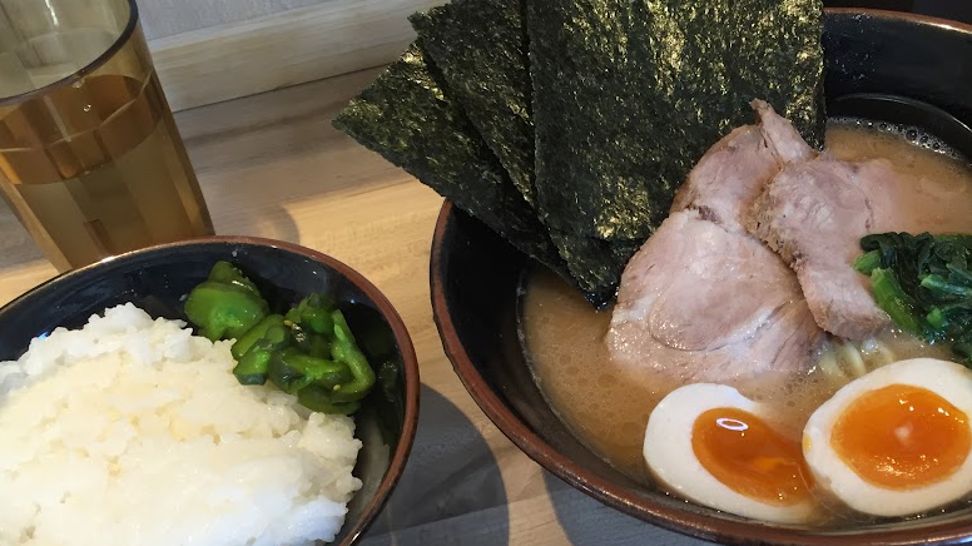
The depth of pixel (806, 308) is 346 millimetres.
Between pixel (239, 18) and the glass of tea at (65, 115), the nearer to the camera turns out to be the glass of tea at (65, 115).
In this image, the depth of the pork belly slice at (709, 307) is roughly 348 millimetres.
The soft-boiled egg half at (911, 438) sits 316 millimetres from the camera.
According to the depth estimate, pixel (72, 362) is 347 millimetres from the camera.
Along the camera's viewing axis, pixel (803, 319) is 345 millimetres out.
